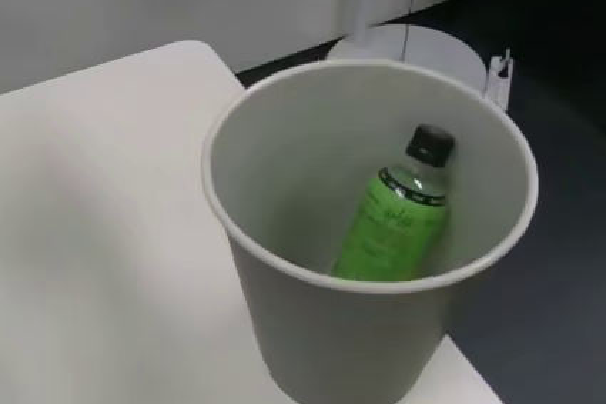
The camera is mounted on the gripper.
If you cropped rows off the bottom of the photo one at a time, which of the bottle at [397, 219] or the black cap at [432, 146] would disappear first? The bottle
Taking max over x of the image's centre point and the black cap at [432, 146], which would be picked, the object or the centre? The object
